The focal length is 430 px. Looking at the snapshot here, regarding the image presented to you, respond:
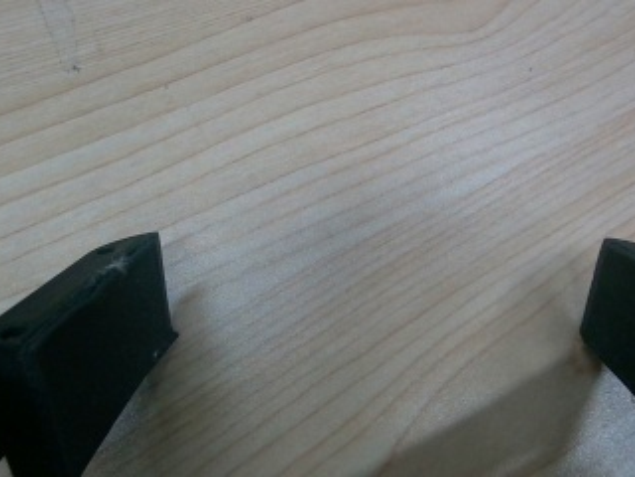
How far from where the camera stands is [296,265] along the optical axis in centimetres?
12.3

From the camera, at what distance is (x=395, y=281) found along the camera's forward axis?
0.400 ft

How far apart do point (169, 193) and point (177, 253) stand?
1.9 centimetres

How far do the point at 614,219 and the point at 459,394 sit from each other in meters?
0.073

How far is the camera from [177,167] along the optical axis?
0.437 feet

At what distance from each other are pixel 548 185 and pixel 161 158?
0.120 m

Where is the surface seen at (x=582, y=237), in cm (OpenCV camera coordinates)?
(8.0, 0.0, 12.6)

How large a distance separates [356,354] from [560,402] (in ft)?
0.184

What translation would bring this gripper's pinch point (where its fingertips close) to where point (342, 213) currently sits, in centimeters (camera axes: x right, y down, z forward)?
(-0.7, -1.5, 1.5)

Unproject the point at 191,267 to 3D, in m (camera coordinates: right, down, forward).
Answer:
(-0.035, 0.008, 0.123)

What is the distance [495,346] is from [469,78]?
9.0 centimetres

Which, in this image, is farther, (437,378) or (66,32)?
(66,32)

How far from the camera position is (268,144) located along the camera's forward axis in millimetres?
136

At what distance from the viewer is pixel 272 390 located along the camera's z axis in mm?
112

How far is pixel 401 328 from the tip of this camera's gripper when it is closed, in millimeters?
20

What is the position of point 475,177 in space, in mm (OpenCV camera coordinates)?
(49, -19, 132)

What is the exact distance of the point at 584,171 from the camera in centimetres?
13.3

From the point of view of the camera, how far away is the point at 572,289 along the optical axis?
0.397ft

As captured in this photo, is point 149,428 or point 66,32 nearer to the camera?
point 149,428

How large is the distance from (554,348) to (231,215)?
9.9 cm

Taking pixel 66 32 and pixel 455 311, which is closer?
pixel 455 311

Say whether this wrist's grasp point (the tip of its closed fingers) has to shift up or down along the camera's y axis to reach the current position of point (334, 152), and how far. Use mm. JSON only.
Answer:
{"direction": "up", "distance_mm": 35}

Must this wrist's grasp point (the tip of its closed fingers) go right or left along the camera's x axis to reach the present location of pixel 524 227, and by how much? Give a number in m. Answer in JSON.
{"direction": "right", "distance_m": 0.048}

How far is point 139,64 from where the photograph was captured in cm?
14.6

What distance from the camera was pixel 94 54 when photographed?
0.148 m
